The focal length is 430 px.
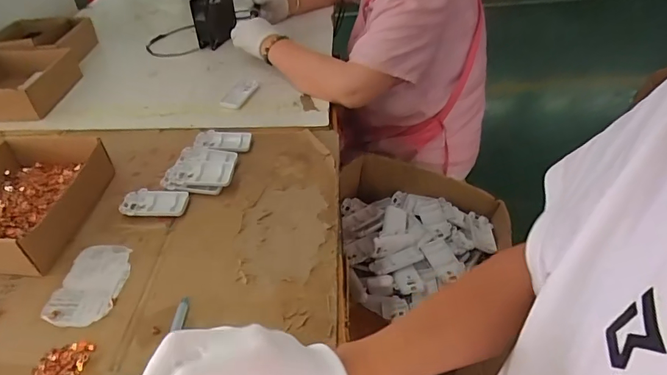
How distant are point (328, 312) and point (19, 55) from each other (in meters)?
0.87

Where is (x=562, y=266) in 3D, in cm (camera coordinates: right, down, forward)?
(15.6, 5.3, 31.7)

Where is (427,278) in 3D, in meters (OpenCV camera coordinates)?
(0.159, 0.155, 0.771)

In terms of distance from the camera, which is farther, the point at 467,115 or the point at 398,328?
the point at 467,115

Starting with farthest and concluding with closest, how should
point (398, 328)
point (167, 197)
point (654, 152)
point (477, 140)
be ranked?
point (477, 140)
point (167, 197)
point (398, 328)
point (654, 152)

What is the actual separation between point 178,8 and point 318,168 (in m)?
0.79

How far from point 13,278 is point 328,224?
41.0 centimetres

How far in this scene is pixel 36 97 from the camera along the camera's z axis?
75.6 centimetres

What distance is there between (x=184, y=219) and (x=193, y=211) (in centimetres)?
1.8

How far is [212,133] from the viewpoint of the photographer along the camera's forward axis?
28.30 inches

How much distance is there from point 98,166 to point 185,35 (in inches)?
19.50

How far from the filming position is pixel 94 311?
0.49 meters

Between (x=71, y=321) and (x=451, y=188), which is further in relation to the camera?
(x=451, y=188)

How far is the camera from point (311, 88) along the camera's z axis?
79.6cm

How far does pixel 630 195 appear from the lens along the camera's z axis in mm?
277

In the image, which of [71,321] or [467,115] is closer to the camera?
[71,321]

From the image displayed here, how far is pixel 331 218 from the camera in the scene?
60.3 centimetres

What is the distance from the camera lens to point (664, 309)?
0.795 ft

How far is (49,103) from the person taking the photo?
2.584 ft

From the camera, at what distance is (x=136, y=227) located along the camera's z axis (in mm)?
581

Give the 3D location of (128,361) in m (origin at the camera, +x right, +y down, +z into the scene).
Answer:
(-0.216, 0.184, 0.447)

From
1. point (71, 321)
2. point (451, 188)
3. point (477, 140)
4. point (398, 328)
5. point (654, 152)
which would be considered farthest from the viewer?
point (477, 140)

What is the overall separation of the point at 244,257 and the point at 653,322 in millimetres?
415
